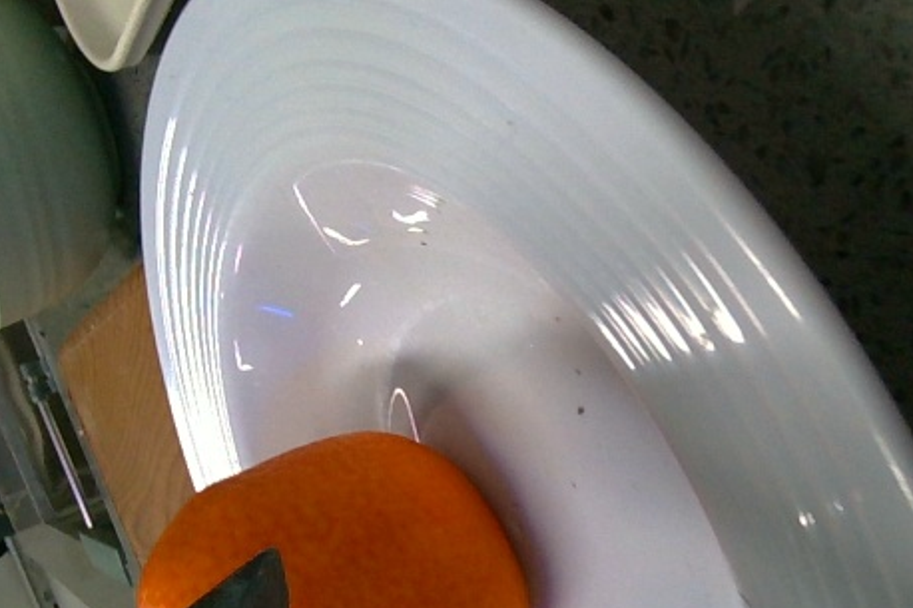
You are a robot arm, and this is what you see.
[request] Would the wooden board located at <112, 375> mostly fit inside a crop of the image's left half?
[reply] yes
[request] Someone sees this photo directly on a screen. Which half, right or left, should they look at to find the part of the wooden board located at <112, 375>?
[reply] left
